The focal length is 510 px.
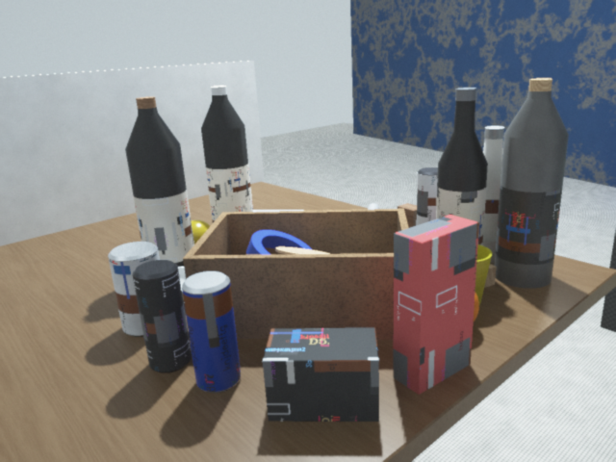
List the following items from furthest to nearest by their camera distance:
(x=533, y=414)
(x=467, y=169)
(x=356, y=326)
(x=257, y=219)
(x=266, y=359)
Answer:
1. (x=533, y=414)
2. (x=257, y=219)
3. (x=467, y=169)
4. (x=356, y=326)
5. (x=266, y=359)

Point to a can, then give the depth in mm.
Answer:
(212, 331), 557 mm

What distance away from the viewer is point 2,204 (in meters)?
1.100

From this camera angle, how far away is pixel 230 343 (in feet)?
1.888

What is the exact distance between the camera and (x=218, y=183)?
40.13 inches

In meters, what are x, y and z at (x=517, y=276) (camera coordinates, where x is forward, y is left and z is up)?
(0.793, -0.327, -0.071)

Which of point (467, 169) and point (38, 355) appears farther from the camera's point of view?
point (467, 169)

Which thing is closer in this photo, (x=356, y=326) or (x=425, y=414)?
(x=425, y=414)

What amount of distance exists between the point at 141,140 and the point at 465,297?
1.776 feet

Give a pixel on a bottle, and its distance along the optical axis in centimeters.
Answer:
[225, 157], 99.9 centimeters

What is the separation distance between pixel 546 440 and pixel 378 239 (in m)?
0.855

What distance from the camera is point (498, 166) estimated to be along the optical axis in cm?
84.5

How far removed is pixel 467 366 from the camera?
2.005 ft

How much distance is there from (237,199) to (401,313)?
55.8 cm

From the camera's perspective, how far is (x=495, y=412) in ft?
4.602

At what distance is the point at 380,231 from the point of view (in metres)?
0.825

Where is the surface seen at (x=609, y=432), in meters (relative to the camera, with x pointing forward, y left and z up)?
(1.309, -0.778, -0.520)

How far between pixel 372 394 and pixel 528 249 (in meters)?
0.396

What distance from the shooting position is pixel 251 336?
2.282 feet
